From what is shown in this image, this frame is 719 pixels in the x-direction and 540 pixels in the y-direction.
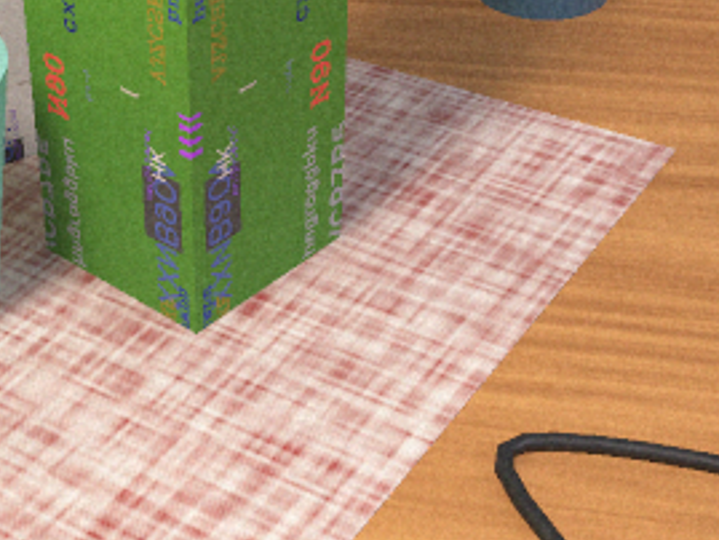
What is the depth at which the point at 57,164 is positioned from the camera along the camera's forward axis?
0.54 m

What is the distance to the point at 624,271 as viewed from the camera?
574 mm

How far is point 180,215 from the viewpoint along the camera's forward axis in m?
0.51

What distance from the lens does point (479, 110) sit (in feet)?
2.14

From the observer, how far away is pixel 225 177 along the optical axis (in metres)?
0.52
